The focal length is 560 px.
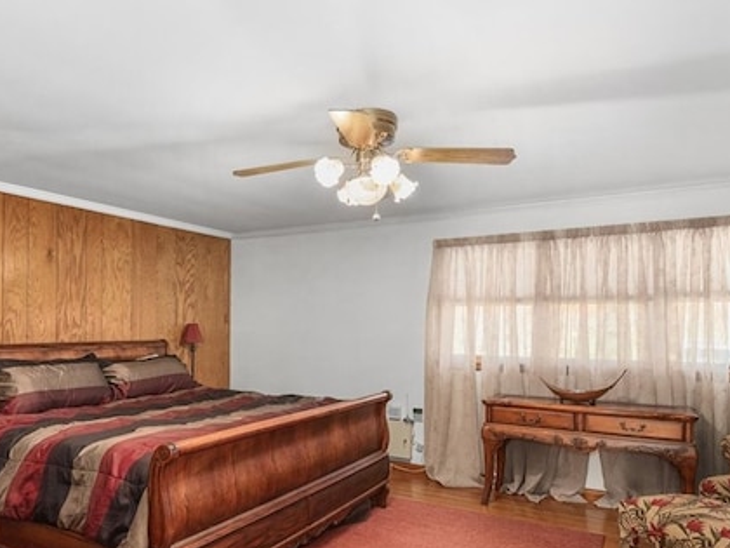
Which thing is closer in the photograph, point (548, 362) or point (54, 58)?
point (54, 58)

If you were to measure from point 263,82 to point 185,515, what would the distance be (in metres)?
1.80

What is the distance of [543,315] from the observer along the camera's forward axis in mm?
4646

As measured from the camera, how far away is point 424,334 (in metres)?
5.11

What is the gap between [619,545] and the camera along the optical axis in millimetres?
3367

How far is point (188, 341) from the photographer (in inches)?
203

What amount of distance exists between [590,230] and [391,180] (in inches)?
109

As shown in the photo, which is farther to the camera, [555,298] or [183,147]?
[555,298]

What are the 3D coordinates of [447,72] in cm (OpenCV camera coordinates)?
(31, -77, 230)

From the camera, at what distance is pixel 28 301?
3.91 metres

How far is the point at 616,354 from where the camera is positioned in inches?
175

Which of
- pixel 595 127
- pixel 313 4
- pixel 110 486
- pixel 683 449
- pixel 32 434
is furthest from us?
pixel 683 449

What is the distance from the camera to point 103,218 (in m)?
4.54

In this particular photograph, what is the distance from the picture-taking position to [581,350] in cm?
453

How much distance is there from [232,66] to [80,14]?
562mm

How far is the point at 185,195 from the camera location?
13.8ft

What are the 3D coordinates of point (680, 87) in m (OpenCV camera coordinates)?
(1.29, -0.76, 2.57)

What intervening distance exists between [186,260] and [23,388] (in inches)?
96.6

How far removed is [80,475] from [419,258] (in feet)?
11.7

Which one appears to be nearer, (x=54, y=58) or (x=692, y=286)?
(x=54, y=58)

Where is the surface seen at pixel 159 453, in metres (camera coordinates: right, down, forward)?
(-0.79, 0.69, 2.01)

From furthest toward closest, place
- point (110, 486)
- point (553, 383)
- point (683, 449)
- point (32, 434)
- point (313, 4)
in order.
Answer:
point (553, 383)
point (683, 449)
point (32, 434)
point (110, 486)
point (313, 4)

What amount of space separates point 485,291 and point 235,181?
2289 millimetres
